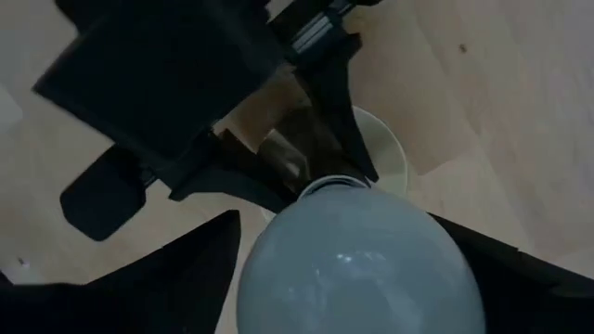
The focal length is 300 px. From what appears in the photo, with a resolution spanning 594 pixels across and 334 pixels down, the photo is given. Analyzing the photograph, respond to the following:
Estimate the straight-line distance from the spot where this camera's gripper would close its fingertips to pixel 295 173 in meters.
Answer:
0.068

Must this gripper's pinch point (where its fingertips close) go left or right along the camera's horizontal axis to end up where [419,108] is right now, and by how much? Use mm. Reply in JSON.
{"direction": "right", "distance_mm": 67}

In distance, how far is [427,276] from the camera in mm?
60

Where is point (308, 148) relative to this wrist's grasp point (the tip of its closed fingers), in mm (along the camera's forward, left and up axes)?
(66, 5, 30)

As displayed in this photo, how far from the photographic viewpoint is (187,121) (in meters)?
0.074

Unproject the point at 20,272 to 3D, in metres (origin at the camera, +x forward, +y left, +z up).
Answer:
(0.256, 0.238, -0.089)

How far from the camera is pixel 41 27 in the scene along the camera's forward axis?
0.660ft

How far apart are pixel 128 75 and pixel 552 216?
0.849 feet

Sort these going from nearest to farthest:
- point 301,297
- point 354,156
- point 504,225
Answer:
1. point 301,297
2. point 354,156
3. point 504,225

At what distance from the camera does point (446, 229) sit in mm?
85

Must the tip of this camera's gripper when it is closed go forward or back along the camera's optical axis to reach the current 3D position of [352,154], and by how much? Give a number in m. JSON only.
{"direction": "forward", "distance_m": 0.052}

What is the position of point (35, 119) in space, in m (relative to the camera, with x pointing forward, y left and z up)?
(0.218, 0.193, 0.036)

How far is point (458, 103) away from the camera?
19.1 cm

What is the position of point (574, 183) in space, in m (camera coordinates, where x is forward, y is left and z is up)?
(0.198, -0.182, -0.010)

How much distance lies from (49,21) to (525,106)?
1.033 feet

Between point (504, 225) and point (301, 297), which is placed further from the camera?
point (504, 225)

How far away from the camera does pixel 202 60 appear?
7.0 centimetres

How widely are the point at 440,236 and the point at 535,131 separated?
17.7cm

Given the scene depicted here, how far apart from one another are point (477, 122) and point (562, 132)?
2.11 inches

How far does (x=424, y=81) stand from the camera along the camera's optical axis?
0.620 ft

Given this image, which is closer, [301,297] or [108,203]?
[301,297]

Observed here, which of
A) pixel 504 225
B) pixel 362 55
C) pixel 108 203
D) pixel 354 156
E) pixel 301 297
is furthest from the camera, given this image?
pixel 504 225

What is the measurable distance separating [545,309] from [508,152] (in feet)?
0.561

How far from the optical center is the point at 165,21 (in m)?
0.066

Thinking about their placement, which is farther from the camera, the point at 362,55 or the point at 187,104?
the point at 362,55

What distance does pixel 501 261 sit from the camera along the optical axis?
0.067 m

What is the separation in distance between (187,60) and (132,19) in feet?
0.044
